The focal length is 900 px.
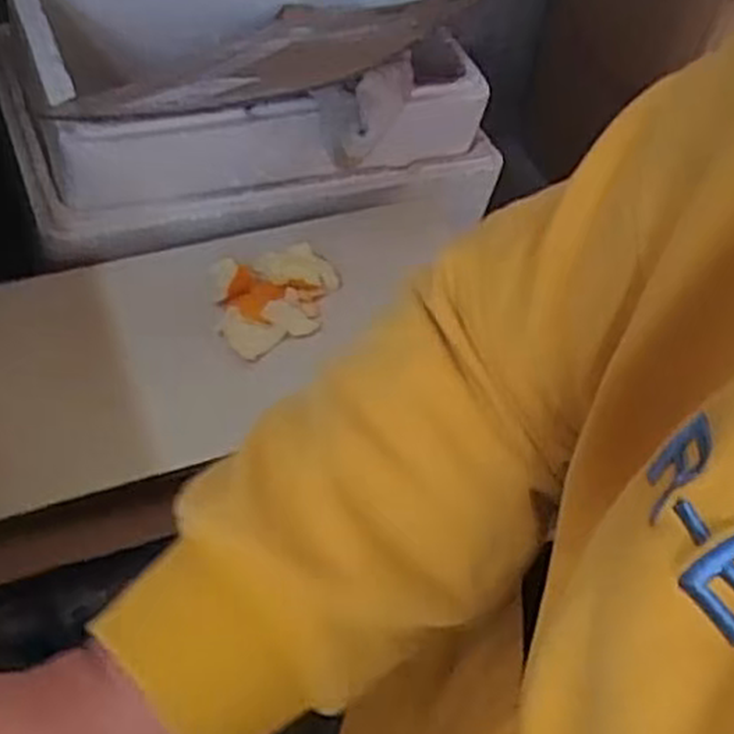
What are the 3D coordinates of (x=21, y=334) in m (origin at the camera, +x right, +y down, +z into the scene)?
(-0.267, -0.025, 0.695)

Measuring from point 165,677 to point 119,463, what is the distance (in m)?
0.391

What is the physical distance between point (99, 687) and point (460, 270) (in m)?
0.192

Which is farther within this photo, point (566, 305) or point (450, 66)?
point (450, 66)

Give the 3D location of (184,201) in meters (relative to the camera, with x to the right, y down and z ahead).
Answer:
(-0.170, -0.154, 0.827)

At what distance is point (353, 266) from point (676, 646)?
0.660 meters

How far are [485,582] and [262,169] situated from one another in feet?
1.926

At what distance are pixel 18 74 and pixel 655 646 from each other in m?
0.835

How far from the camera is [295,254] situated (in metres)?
0.788

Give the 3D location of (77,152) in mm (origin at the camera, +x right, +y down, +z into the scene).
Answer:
(-247, -183, 755)

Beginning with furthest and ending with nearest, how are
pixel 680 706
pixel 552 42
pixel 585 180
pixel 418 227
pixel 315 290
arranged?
pixel 552 42 → pixel 418 227 → pixel 315 290 → pixel 585 180 → pixel 680 706

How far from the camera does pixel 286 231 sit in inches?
32.84

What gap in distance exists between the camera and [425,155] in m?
0.927

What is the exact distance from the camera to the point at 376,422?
1.081ft

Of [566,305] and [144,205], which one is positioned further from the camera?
[144,205]

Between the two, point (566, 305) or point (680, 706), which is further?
point (566, 305)

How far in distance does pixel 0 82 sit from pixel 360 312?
441 millimetres

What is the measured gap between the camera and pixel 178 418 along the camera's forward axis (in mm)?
694

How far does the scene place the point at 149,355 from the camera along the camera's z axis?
2.355 feet

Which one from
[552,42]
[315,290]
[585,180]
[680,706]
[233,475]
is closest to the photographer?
[680,706]

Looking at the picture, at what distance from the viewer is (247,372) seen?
0.733 metres

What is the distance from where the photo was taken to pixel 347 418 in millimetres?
333

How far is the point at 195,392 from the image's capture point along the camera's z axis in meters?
0.710
